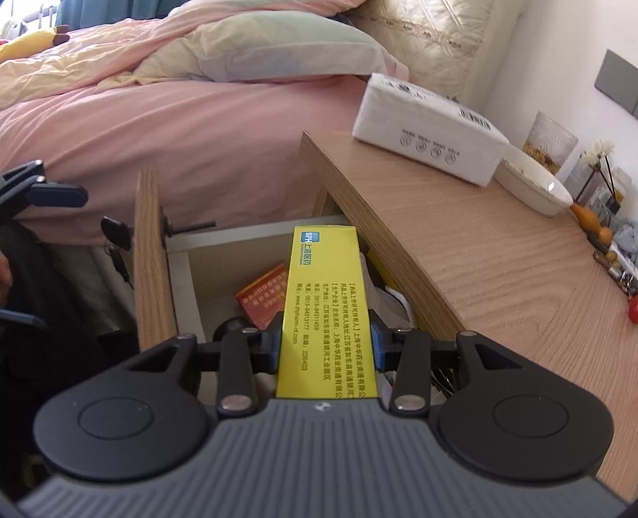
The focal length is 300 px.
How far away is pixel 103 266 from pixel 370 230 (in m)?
0.352

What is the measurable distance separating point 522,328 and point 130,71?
0.555 metres

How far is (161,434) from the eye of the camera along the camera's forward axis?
0.042 metres

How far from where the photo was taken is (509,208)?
9.33 inches

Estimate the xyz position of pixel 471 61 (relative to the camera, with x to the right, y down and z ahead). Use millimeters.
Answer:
(254, -317, 388)

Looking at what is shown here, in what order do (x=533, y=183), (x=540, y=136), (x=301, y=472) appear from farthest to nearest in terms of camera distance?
1. (x=540, y=136)
2. (x=533, y=183)
3. (x=301, y=472)

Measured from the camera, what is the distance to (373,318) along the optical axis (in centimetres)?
12.3

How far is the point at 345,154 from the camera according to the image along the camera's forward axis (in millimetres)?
223

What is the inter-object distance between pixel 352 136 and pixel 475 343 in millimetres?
216

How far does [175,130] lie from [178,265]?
17.7cm

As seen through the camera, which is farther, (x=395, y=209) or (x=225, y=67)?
(x=225, y=67)

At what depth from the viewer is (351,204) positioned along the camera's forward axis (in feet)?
0.647

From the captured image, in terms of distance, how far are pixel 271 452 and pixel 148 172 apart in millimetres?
220

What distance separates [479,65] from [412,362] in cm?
53.2

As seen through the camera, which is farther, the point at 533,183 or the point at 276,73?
the point at 276,73

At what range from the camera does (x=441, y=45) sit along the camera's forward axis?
1.306 ft

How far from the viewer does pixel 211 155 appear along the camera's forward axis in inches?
12.16

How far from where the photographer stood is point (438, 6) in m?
0.369

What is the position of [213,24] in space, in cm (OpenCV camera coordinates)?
(-16.2, -32.8, 32.5)

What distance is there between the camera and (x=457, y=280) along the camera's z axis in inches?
5.85

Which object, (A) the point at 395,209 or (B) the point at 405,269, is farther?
(A) the point at 395,209

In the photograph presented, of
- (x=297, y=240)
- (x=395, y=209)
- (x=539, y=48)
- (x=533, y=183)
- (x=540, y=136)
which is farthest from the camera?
(x=539, y=48)

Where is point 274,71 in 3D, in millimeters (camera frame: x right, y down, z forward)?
(-66, -237, 349)
